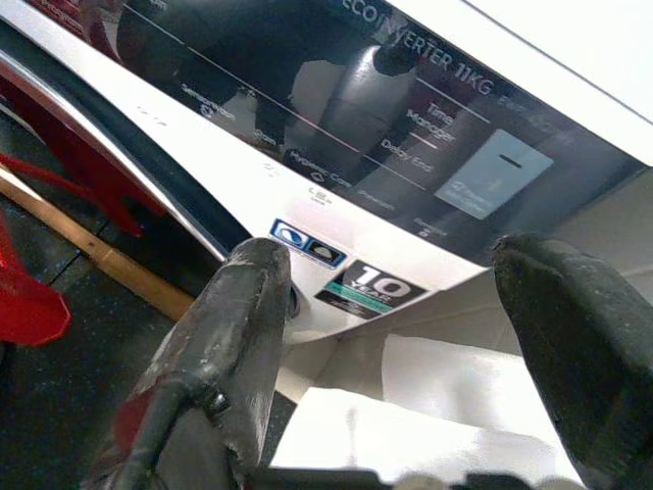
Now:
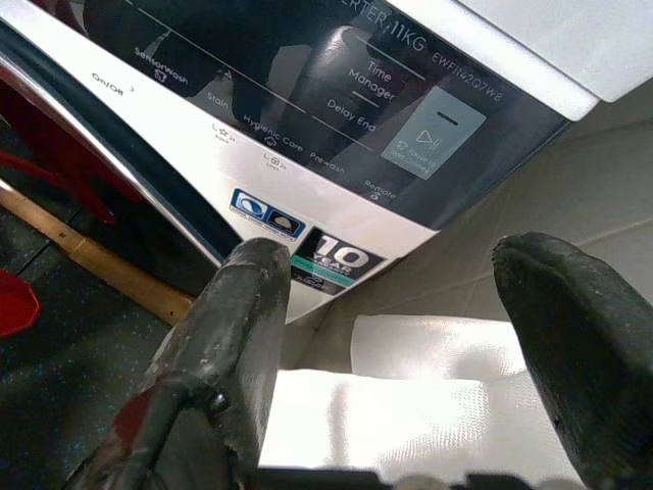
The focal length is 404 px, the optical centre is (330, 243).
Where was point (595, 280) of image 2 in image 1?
on the gripper
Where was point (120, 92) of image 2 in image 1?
[163, 125]
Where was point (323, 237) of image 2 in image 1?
[364, 268]
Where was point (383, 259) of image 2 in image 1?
[425, 291]
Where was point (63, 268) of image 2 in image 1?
[93, 278]
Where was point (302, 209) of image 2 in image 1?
[344, 241]
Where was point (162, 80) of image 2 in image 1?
[207, 115]
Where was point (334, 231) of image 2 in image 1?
[376, 263]
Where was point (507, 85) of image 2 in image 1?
[580, 129]
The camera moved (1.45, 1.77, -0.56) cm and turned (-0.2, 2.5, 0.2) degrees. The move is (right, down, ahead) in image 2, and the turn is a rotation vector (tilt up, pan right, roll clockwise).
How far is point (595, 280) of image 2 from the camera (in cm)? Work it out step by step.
Match in image 1: it moves with the camera, so can't triangulate
Depth by eye: about 6.9 cm
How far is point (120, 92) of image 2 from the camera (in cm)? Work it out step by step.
Match in image 1: (163, 125)
Lens distortion: small
Corrected for the turn = (163, 125) rotated by (0.2, -2.5, -0.2) degrees = (141, 122)
Shift in y = 122 - 92 = 30 px
Pixels from centre = 122 - 243 = -121 px
Depth = (focal length * move down - pixels from centre * move ahead) / shift = (404 * 1.77 - (-121) * (-0.56)) / 30 = (715.08 - 67.76) / 30 = 647.32 / 30 = 21.6 cm
